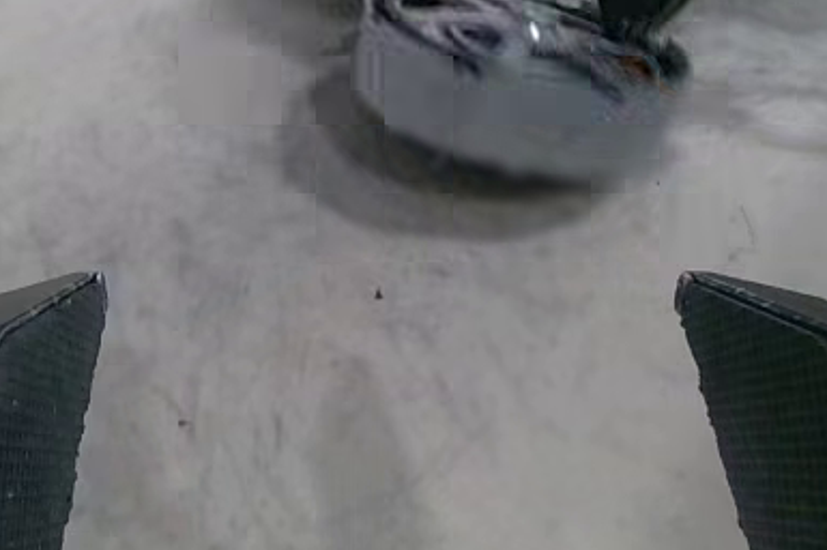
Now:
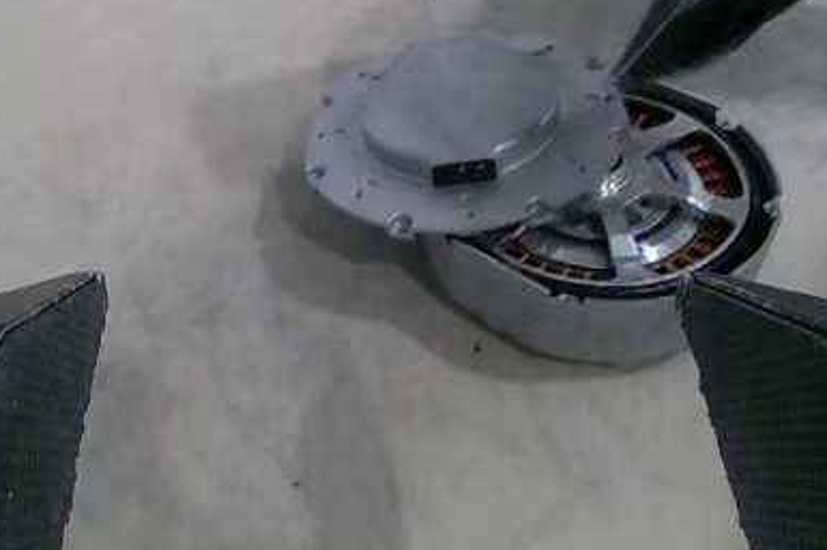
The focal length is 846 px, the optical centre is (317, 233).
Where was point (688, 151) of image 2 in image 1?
moved
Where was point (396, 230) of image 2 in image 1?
moved
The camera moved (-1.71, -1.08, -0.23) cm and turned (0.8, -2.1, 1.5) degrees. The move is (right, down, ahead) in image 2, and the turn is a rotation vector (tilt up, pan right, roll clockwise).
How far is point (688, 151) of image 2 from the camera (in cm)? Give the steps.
In image 1: it moved, so can't triangulate
Depth by eye: about 21.8 cm
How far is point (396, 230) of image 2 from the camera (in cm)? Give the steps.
In image 1: it moved, so can't triangulate
Depth by eye: about 20.6 cm
